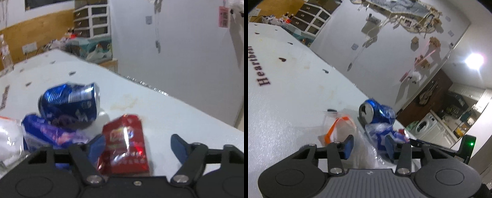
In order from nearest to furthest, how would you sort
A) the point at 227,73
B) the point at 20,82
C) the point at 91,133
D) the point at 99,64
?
the point at 91,133 → the point at 20,82 → the point at 227,73 → the point at 99,64

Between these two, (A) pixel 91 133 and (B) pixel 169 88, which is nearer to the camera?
(A) pixel 91 133

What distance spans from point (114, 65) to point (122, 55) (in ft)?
0.51

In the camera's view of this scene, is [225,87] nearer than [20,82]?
No

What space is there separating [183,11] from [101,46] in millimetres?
804

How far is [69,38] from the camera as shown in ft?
4.35

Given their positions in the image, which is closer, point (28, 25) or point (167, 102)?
point (167, 102)

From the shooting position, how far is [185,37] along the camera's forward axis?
70.3cm

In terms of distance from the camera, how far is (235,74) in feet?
1.80

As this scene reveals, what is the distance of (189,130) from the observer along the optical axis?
0.654ft

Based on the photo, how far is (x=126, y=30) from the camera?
107.3 centimetres

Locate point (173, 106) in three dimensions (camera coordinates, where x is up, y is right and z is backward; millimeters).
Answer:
(-14, 92, -254)

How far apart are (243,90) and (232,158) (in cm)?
70.6

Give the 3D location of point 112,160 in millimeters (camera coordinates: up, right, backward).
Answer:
(-55, -10, -126)

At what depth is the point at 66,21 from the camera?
1.43 meters

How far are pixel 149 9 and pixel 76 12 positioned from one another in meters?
0.74

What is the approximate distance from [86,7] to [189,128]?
1.21 meters

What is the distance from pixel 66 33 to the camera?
4.760 ft

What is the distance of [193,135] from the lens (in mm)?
190

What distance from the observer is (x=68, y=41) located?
1.28m

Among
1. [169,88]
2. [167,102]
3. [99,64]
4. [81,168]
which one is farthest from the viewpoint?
[99,64]

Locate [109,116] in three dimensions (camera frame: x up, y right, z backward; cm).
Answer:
(-3.0, -2.2, -25.3)

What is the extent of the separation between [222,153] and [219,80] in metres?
0.73
